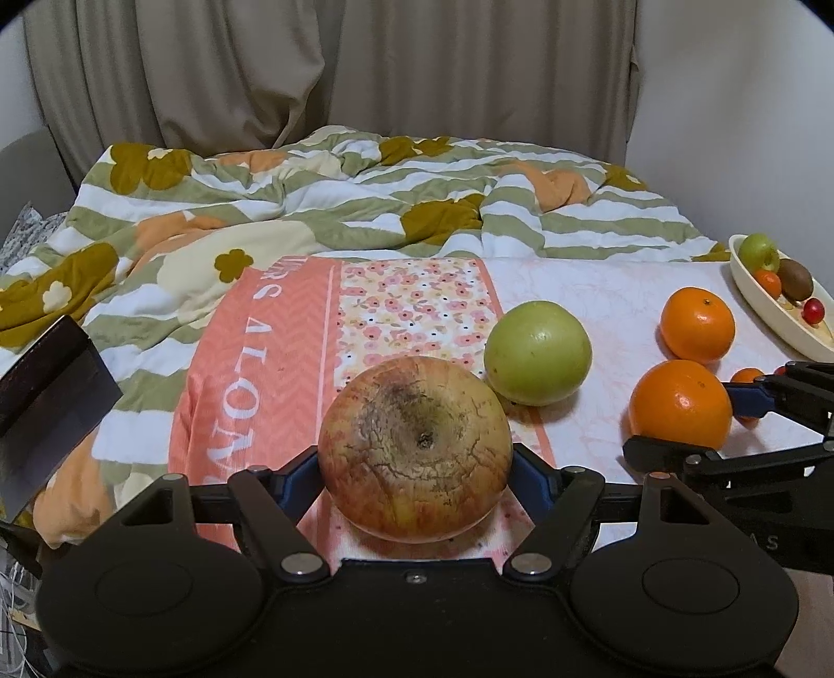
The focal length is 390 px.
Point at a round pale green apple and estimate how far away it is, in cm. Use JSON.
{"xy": [537, 354], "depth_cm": 17.7}
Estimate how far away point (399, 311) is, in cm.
25.2
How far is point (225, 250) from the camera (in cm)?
57.6
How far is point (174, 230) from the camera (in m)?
0.632
